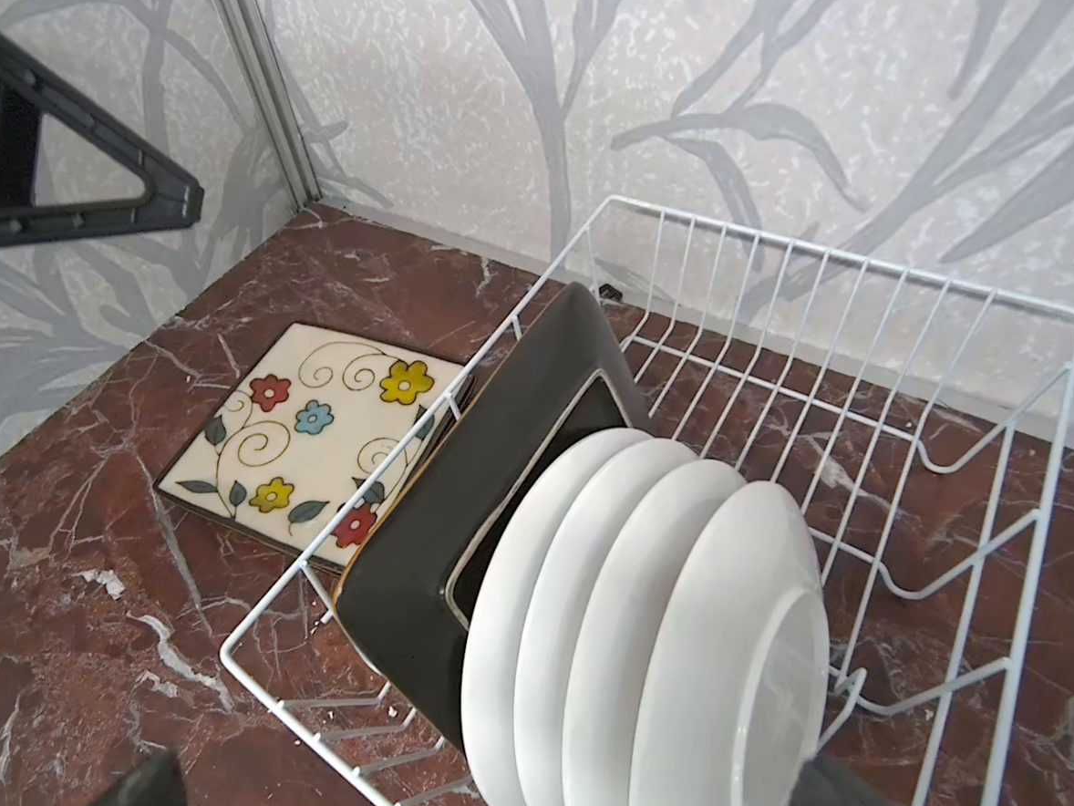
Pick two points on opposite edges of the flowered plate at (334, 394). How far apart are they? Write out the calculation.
Real size ≈ 20.3 cm
Edge pixels: (249, 529), (381, 343)
Apparent size = sqrt((381 - 249)^2 + (529 - 343)^2) = 228 px
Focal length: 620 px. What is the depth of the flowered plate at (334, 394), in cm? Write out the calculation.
Depth = focal length * real size / apparent size = 620 * 20.3 / 228 = 55.2 cm
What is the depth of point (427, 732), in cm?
40.3
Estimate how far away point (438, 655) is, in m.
0.256
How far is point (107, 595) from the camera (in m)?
0.496
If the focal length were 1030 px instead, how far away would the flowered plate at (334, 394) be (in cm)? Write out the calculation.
Depth = focal length * real size / apparent size = 1030 * 20.3 / 228 = 91.7 cm
